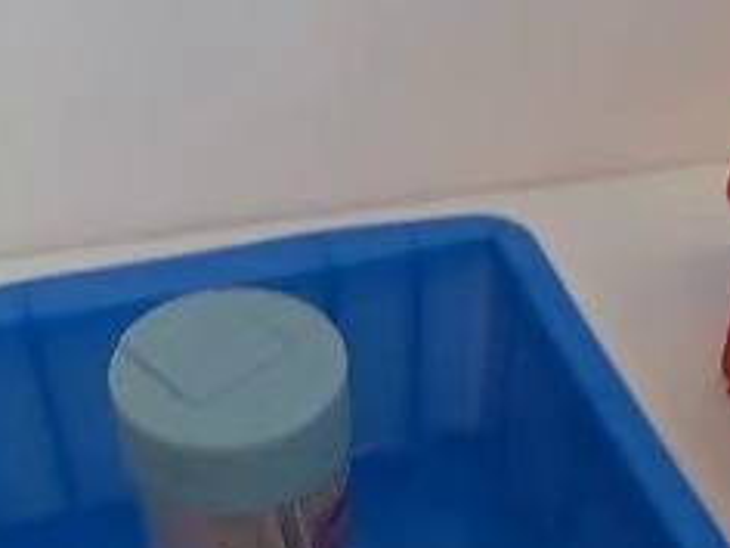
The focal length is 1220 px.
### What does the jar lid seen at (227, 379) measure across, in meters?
Approx. 0.045 meters.

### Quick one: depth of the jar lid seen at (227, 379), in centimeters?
Approx. 24.1 centimeters.

